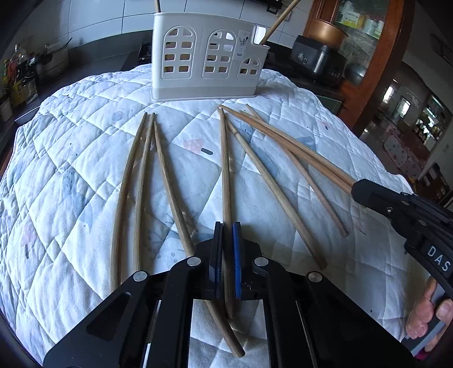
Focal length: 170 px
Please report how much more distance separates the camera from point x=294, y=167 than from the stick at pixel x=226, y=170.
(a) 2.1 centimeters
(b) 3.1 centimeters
b
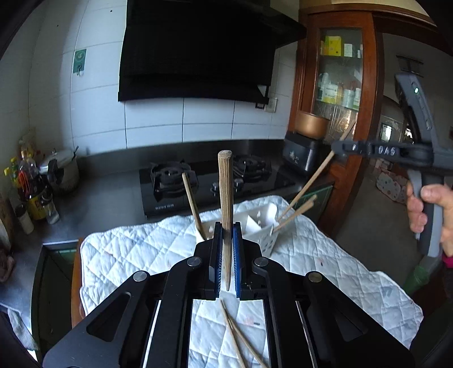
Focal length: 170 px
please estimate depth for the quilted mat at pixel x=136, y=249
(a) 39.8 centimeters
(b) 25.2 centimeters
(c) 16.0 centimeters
a
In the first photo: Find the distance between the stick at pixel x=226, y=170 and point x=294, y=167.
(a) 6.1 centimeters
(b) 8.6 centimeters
b
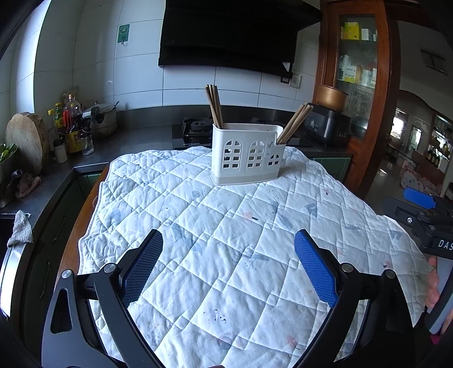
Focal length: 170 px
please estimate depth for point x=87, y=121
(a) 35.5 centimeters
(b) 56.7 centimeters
b
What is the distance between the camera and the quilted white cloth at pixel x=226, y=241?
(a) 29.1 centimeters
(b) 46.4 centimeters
a
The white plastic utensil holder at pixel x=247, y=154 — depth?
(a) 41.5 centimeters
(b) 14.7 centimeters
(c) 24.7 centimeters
a
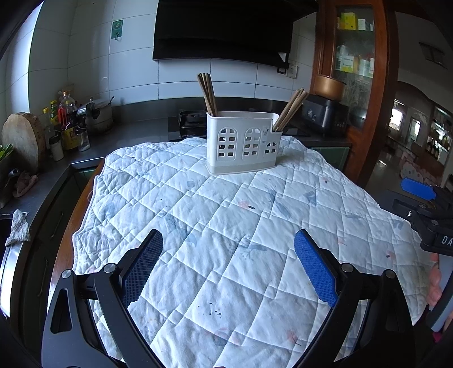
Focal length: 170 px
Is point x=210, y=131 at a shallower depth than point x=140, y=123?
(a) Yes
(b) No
a
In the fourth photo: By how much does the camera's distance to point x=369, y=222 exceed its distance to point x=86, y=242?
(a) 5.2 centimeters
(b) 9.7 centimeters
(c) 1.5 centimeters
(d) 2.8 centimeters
b
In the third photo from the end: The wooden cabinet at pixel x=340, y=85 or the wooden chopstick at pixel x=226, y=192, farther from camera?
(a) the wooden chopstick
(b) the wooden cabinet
b
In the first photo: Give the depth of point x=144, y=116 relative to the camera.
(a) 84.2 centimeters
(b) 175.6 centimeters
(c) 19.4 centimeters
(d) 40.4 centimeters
c
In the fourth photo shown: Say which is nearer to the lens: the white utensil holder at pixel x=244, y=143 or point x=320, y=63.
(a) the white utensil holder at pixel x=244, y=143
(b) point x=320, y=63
a
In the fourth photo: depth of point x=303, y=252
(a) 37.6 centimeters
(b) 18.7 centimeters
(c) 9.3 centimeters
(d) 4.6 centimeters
c
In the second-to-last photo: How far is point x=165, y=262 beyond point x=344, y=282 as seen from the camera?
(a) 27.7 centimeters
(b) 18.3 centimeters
b
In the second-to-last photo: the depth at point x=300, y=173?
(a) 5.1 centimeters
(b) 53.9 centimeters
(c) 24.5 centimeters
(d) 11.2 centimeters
b
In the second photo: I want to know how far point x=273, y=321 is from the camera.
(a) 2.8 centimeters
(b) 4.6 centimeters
b
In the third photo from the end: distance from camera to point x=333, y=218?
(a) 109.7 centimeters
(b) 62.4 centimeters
a
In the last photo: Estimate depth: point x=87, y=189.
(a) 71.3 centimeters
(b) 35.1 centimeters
b
